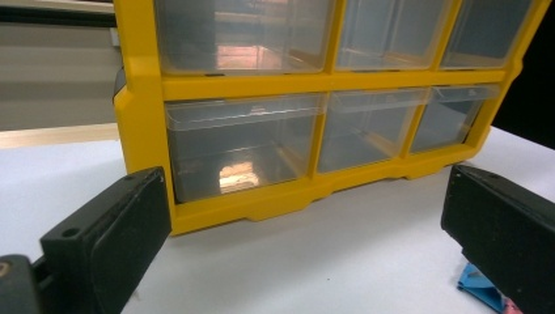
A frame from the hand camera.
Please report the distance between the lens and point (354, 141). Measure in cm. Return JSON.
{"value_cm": 27.0}
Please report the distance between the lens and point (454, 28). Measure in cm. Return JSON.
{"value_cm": 25.2}
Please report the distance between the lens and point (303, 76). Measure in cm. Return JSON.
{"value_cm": 20.4}
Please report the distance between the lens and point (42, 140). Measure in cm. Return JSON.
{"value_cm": 33.9}
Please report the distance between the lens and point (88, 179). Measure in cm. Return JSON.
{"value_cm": 26.5}
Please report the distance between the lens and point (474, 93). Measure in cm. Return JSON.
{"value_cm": 30.0}
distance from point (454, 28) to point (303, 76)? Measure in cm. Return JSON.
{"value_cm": 15.9}
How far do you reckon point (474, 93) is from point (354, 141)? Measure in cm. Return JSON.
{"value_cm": 15.0}
